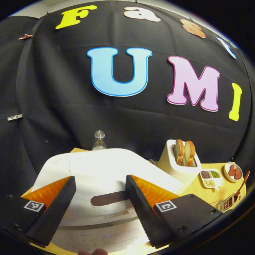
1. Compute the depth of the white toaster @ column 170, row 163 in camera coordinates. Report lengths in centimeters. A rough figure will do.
The white toaster @ column 170, row 163 sits about 33 cm away.
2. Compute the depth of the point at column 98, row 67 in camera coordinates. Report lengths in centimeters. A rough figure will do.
The point at column 98, row 67 sits about 49 cm away.
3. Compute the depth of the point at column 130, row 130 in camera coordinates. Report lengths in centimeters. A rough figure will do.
The point at column 130, row 130 sits about 60 cm away.
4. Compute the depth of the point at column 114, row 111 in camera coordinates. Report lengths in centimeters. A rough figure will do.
The point at column 114, row 111 sits about 57 cm away.
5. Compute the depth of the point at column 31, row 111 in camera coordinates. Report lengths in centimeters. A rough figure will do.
The point at column 31, row 111 sits about 53 cm away.
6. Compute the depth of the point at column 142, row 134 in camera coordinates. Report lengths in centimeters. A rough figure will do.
The point at column 142, row 134 sits about 60 cm away.
